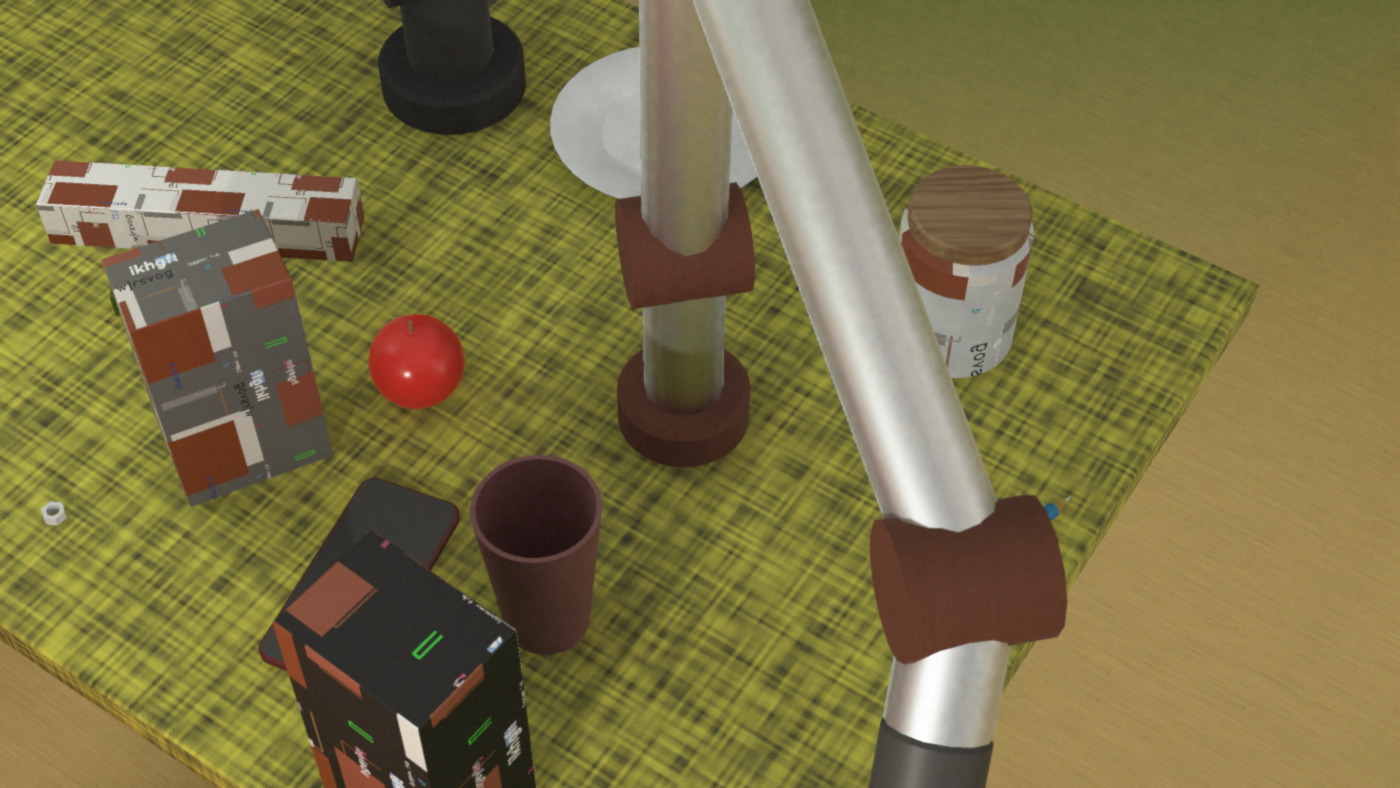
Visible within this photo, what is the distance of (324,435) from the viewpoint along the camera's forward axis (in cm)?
120.1

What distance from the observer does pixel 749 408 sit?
4.009ft

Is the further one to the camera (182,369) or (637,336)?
(637,336)

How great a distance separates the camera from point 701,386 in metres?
1.18

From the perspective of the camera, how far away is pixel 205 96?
143.1 centimetres

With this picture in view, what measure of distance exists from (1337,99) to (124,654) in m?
1.74

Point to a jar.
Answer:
[969,261]

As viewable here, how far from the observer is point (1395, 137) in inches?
90.69

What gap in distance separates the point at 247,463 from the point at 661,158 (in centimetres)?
35.2

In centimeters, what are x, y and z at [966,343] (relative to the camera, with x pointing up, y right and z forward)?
(3.3, 17.2, 122.9)

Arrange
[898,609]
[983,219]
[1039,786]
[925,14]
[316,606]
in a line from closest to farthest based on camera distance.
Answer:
[898,609], [316,606], [983,219], [1039,786], [925,14]

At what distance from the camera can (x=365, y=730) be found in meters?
0.95

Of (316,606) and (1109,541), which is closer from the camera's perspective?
(316,606)

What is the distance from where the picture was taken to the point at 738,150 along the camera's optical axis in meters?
1.39

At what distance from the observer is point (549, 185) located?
1374mm

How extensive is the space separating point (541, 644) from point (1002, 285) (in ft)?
1.19

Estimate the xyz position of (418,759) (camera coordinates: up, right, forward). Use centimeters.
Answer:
(-17.8, -13.7, 92.5)

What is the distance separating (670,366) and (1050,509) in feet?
0.83
